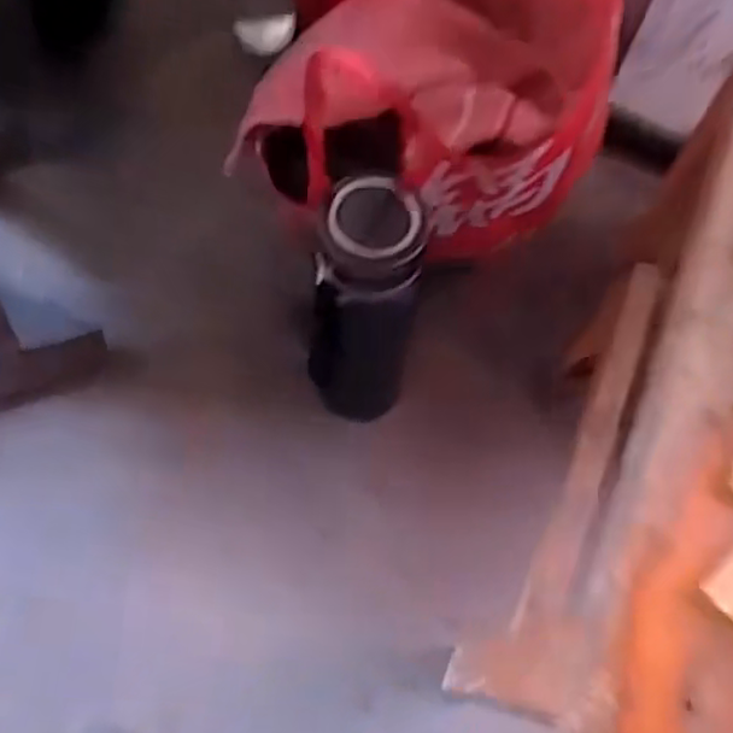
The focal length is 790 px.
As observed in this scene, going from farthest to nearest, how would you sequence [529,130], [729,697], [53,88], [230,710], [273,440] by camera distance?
[53,88], [273,440], [230,710], [529,130], [729,697]

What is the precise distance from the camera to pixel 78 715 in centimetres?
59.2

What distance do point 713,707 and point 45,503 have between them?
22.55 inches

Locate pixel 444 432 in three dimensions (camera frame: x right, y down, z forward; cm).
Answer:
(6.8, 5.8, 69.2)

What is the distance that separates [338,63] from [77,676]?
0.49m

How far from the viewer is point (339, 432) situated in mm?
690

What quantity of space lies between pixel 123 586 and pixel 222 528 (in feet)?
0.29

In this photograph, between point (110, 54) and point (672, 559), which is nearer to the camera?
point (672, 559)

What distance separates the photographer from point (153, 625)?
2.030 feet

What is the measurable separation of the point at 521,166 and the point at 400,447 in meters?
0.28

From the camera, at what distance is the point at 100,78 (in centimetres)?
79.7

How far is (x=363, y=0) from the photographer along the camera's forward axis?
20.42 inches

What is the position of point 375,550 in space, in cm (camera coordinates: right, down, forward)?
(0.8, 15.6, 67.0)

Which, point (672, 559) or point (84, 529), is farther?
point (84, 529)

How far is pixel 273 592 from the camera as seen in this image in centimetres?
64.6

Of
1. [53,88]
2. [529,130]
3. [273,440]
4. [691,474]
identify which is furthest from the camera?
[53,88]

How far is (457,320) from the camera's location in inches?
28.45

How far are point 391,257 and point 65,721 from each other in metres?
0.43

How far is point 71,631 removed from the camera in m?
0.61

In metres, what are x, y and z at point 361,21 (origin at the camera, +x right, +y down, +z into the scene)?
(-0.004, -0.223, 0.511)

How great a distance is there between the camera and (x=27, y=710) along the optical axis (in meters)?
0.59
